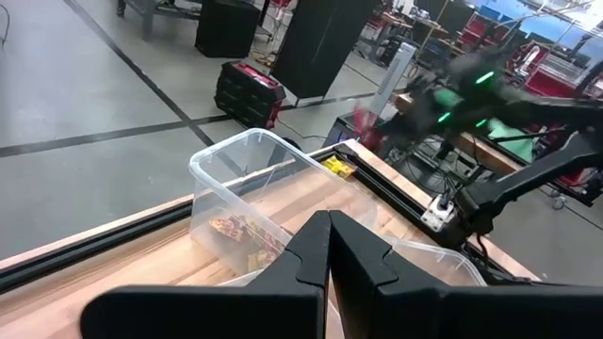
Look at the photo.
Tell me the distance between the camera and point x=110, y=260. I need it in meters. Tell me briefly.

About 0.43 m.

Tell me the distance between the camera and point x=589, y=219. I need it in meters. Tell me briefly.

About 3.78 m.

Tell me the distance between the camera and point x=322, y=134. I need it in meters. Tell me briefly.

About 3.04 m.

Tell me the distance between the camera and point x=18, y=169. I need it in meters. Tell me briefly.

About 1.52 m.

